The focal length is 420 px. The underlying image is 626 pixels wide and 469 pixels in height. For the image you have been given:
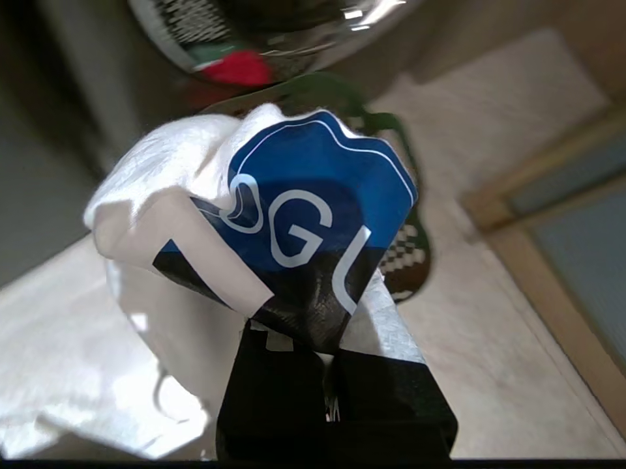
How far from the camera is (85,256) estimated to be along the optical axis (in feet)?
2.71

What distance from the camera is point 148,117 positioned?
570mm

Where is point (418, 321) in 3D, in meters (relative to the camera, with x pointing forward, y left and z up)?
(0.877, -0.209, -0.175)

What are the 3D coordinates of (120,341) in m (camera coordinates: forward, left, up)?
(0.798, 0.378, -0.209)

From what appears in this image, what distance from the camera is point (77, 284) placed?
0.81 metres

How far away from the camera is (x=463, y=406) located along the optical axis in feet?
2.85

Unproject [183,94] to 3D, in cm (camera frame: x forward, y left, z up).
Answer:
(57.5, 18.1, 19.4)

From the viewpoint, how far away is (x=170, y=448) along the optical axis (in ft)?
2.49

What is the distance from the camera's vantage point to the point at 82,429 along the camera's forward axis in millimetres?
733

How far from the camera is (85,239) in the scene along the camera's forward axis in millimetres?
825

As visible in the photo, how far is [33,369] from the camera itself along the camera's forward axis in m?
0.76

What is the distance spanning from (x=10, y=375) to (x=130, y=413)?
0.24 metres

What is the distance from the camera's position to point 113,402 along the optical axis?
29.83 inches
